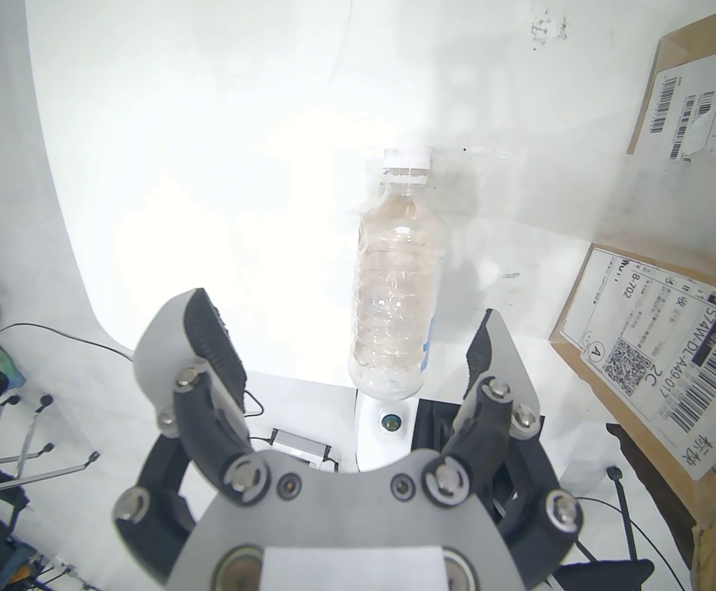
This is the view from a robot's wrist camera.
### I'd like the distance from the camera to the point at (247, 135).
about 20.0 centimeters

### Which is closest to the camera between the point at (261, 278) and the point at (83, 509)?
the point at (261, 278)

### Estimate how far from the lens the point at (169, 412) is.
about 7.5 centimeters

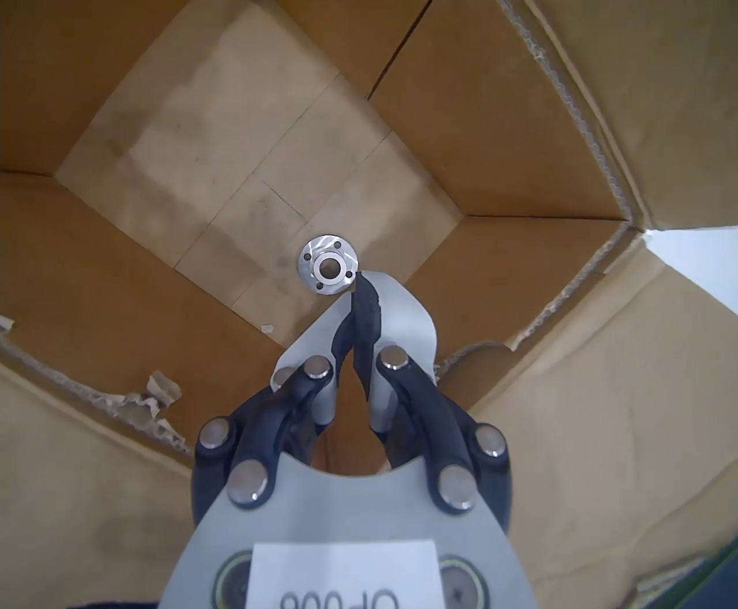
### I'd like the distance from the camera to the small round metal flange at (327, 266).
about 26.3 centimeters

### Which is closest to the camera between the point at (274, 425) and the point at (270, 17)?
the point at (274, 425)

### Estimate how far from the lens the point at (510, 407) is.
about 14.3 centimeters

